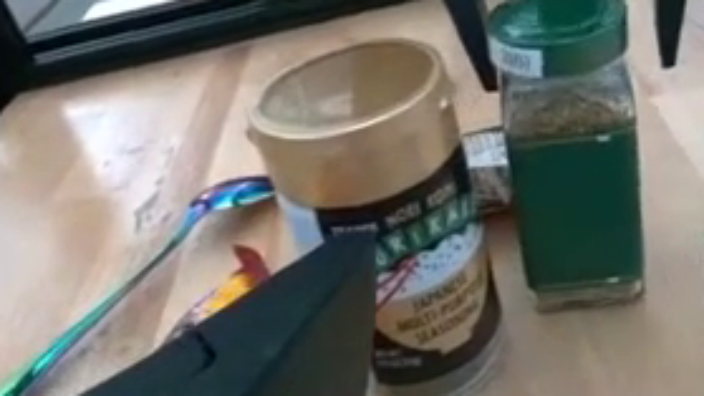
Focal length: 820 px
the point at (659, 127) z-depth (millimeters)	367
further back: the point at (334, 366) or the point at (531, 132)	point at (531, 132)
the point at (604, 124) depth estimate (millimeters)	246
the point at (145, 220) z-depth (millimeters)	432
